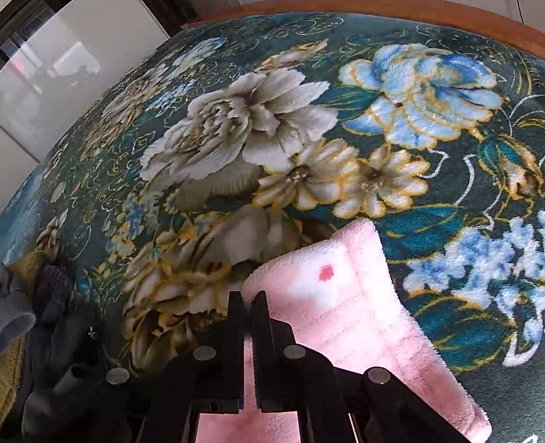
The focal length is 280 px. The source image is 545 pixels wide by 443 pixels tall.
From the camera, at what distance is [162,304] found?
21.8 cm

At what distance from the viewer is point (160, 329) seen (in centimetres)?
20.5

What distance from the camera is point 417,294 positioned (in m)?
0.149

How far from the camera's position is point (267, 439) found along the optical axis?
0.371ft

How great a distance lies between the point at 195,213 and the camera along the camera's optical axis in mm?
264

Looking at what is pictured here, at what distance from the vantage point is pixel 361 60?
29.8 centimetres

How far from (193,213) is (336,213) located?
14.1 cm

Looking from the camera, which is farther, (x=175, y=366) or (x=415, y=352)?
(x=415, y=352)

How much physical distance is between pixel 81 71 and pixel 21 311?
1.438m

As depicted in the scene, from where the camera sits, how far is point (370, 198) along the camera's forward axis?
0.652ft

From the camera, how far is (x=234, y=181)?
0.267 metres

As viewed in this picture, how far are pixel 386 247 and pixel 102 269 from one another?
1.006 ft

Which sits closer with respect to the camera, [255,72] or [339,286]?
[339,286]

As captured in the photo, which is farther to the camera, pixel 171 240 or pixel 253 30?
pixel 253 30

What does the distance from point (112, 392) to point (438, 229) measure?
0.197 m

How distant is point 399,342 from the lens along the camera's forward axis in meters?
0.131

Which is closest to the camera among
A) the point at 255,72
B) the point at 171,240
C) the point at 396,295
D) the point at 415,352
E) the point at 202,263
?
the point at 415,352

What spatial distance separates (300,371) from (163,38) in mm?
1693

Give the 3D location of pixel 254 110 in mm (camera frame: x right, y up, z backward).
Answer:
(-20, 141, -326)

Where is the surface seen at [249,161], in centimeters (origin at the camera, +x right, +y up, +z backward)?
(-2.2, 6.2, -27.5)

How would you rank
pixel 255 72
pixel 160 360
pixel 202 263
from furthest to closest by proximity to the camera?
pixel 255 72, pixel 202 263, pixel 160 360

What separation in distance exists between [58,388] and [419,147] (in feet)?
1.218

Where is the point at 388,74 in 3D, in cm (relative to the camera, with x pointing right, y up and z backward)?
(13.9, 16.9, -26.4)
